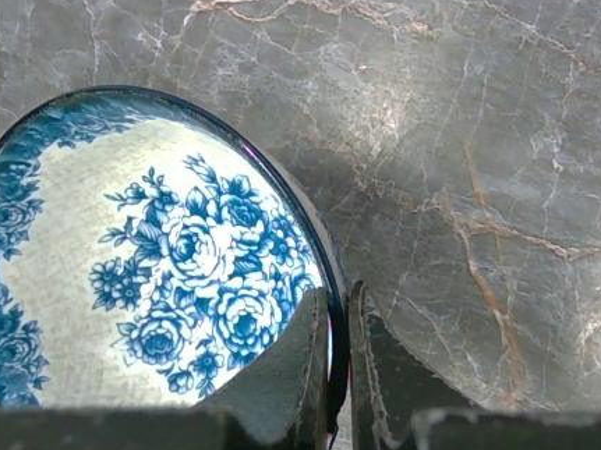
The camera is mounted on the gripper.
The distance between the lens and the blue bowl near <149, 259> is 20.3cm.
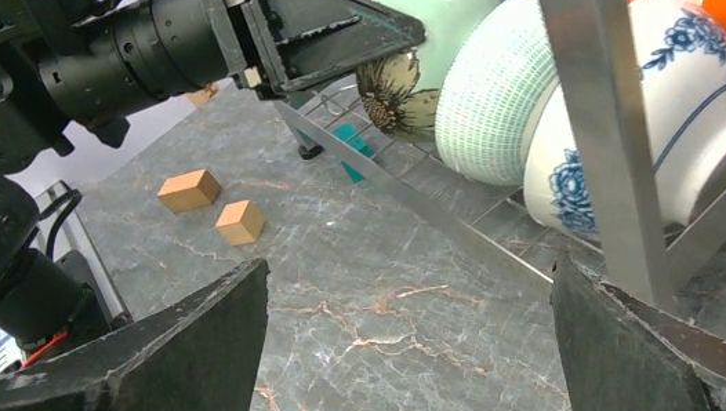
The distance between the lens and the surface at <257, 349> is 14.0cm.
